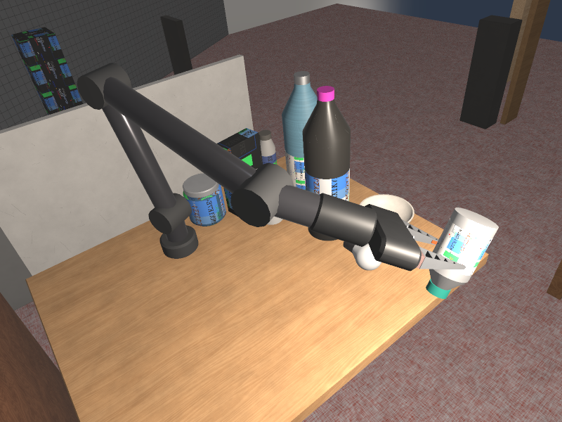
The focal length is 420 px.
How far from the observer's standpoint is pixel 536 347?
1.609 meters

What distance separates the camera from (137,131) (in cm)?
73.5

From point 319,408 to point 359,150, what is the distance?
1841 mm

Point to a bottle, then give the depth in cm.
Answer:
(461, 249), 52.5 cm

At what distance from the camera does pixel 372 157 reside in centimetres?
279.9

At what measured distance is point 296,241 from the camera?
87.6 centimetres

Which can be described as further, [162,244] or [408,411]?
[408,411]

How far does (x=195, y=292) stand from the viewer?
0.787 metres

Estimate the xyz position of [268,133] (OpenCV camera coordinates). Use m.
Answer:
(-0.031, -0.186, 0.993)

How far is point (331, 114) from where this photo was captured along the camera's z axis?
71.9 cm

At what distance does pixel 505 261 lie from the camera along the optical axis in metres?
1.967

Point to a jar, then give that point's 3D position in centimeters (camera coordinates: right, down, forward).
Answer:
(204, 200), at (-16.4, -2.3, 89.1)

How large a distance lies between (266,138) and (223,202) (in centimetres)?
18.9

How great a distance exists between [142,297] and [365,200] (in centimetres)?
50.3

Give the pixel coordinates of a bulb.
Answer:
(362, 256)

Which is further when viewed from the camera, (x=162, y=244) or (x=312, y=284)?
(x=162, y=244)

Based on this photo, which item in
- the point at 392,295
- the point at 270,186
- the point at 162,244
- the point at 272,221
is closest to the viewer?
the point at 270,186

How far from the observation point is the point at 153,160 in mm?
768

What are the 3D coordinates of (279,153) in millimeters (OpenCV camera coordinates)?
(-12, -405, 2940)

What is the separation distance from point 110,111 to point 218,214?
1.067 ft
